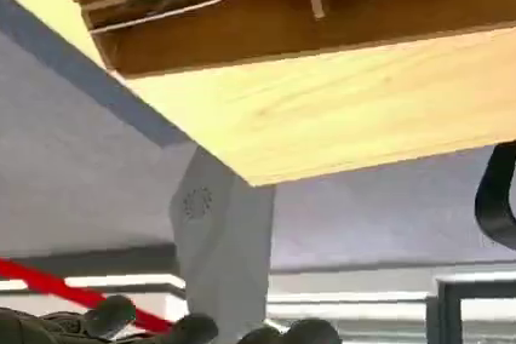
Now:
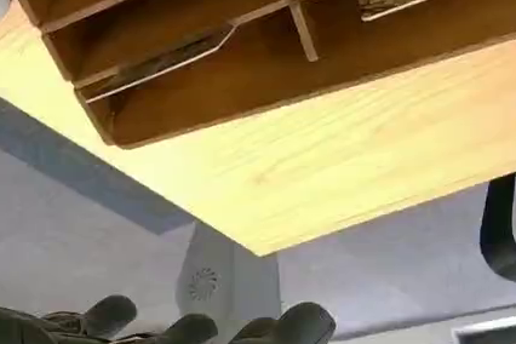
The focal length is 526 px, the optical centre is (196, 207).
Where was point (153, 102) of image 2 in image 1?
[160, 34]
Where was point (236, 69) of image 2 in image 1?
[245, 13]
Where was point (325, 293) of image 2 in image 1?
[316, 226]
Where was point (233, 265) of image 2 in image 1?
[229, 189]
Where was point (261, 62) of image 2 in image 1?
[270, 9]
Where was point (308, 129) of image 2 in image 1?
[317, 70]
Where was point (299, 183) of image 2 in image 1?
[302, 122]
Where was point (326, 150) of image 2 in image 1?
[332, 94]
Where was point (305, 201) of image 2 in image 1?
[305, 141]
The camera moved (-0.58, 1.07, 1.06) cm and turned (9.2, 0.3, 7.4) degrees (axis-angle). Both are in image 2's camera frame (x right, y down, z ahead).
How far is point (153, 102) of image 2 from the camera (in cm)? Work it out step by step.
Match in image 1: (160, 34)
Lens distortion: small
With the camera's turn undone = (160, 34) rotated by (-9.2, -0.3, -7.4) degrees = (143, 129)
Parallax in y = 129 − 102 = 27 px
Pixels from centre = 129 − 207 = -78 px
Depth = (focal length × move down − pixels from centre × move ahead) ÷ parallax = (526 × 1.07 − (-78) × 1.06) ÷ 27 = (562.82 − (-82.68)) ÷ 27 = 645.5 ÷ 27 = 23.9 cm
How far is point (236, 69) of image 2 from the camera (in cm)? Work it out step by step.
Match in image 1: (245, 13)
Lens distortion: small
With the camera's turn undone = (245, 13) rotated by (-9.2, -0.3, -7.4) degrees = (221, 100)
Parallax in y = 100 − 69 = 31 px
Pixels from centre = 100 − 207 = -107 px
Depth = (focal length × move down − pixels from centre × move ahead) ÷ parallax = (526 × 1.07 − (-107) × 1.06) ÷ 31 = (562.82 − (-113.42)) ÷ 31 = 676.24 ÷ 31 = 21.8 cm
